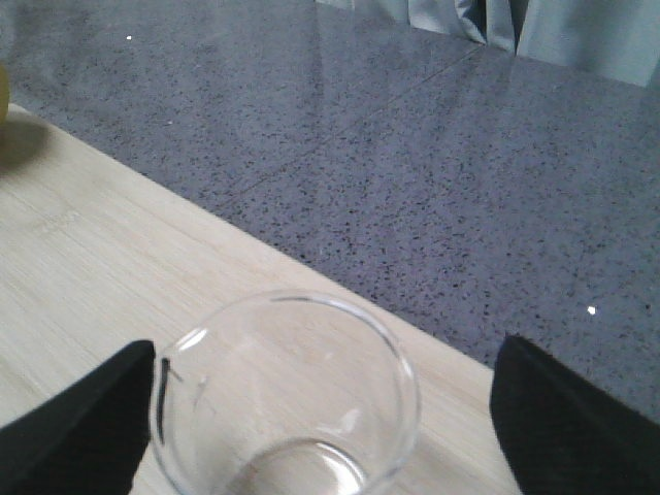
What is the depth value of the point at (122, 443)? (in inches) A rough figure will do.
About 4 in from the camera.
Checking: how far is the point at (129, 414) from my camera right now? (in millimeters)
It's about 98 mm away.
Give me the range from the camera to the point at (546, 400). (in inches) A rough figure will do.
4 in from the camera.
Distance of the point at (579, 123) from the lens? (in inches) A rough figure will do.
Roughly 14 in from the viewpoint.
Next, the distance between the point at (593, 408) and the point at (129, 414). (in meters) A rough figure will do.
0.08 m
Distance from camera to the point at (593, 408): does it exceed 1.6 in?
yep
